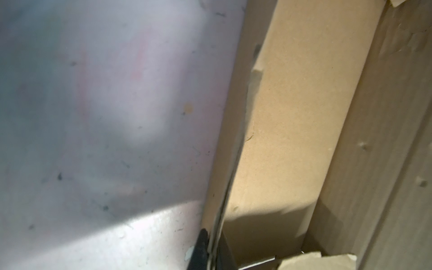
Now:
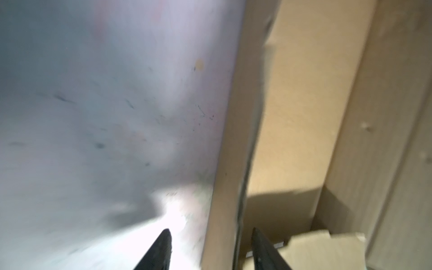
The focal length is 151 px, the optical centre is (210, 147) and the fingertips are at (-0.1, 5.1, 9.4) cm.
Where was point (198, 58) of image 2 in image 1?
[186, 103]
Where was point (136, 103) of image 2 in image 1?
[131, 161]
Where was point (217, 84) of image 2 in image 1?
[210, 121]
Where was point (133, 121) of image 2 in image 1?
[131, 178]
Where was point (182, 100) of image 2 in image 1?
[175, 146]
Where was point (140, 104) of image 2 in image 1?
[135, 161]
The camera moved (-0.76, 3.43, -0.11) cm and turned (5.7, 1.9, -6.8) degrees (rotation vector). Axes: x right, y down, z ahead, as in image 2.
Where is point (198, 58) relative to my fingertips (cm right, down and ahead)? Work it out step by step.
In image 1: (186, 103)
Lens distortion: small
Without the rotation = (186, 103) rotated by (-5.7, -1.9, 6.8) degrees = (186, 116)
Parallax in y = 116 − 58 = 58 px
Pixels from centre = 116 − 147 = -31 px
Depth = (focal length × move down − pixels from centre × move ahead) / parallax = (151 × 3.43 − (-31) × (-0.11)) / 58 = (517.93 − 3.41) / 58 = 514.52 / 58 = 8.9 cm
Right of the camera ≈ -0.7 cm
Down from the camera ≈ -4.9 cm
From the fingertips = (right, down, depth) − fingertips = (-0.7, -4.9, 8.9) − (-0.1, 5.1, 9.4) = (-0.6, -10.0, -0.5) cm
Between the fingers? no
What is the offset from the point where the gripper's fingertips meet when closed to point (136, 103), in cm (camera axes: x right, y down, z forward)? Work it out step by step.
In image 1: (131, 161)
Lens distortion: small
Without the rotation = (131, 161) rotated by (-5.7, -1.9, 6.8) degrees = (122, 167)
Parallax in y = 167 − 103 = 64 px
Pixels from centre = 167 − 147 = 20 px
Depth = (focal length × move down − pixels from centre × move ahead) / parallax = (151 × 3.43 − 20 × (-0.11)) / 64 = (517.93 − (-2.2)) / 64 = 520.13 / 64 = 8.1 cm
Right of the camera ≈ -3.9 cm
Down from the camera ≈ -2.2 cm
From the fingertips = (right, down, depth) − fingertips = (-3.9, -2.2, 8.1) − (-0.1, 5.1, 9.4) = (-3.8, -7.3, -1.3) cm
Between the fingers? no
